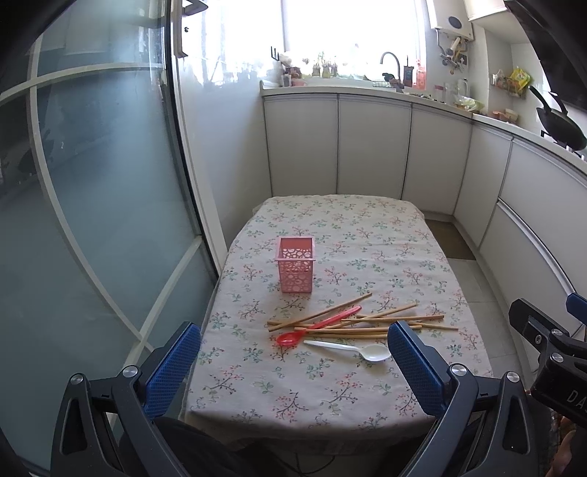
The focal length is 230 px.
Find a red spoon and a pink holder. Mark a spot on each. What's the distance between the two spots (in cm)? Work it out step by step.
Red spoon: at (316, 327), depth ≈ 42.1 cm
Pink holder: at (295, 269), depth ≈ 45.5 cm
Difference across the image ≈ 11.6 cm
Depth difference = 45.5 - 42.1 = 3.4 cm
Total distance = √(difference across the image² + depth difference²) = √(11.6² + 3.4²) = 12.1 cm
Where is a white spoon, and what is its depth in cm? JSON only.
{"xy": [375, 353], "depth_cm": 37.0}
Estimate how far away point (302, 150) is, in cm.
118.6
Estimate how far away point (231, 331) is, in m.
0.425
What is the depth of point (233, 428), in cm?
28.9
